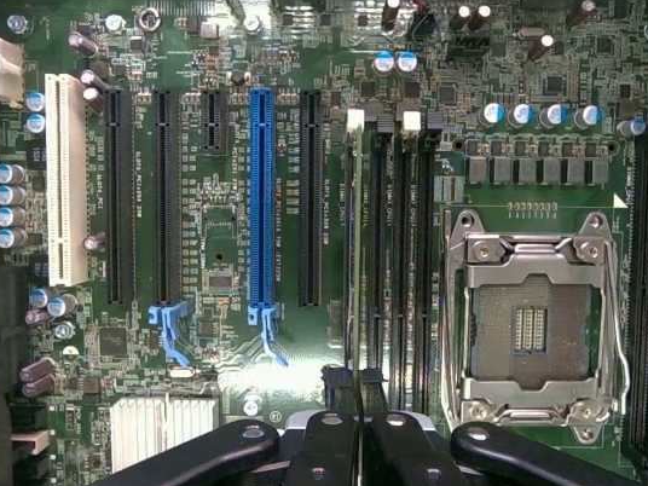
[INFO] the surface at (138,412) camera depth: 20.4 centimetres
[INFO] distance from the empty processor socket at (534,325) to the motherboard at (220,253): 14.0 centimetres
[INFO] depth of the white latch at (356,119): 18.5 centimetres
